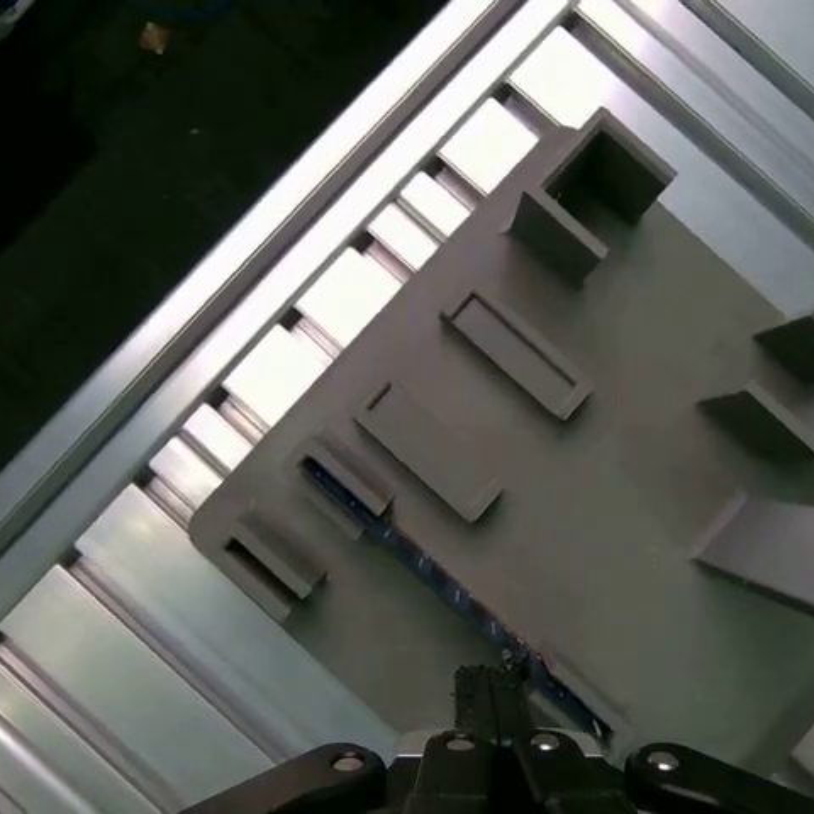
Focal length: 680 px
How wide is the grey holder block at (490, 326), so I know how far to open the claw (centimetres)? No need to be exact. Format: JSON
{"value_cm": 2}

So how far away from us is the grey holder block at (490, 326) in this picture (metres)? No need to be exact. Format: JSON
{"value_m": 0.23}

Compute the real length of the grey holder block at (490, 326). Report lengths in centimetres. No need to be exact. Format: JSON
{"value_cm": 5}

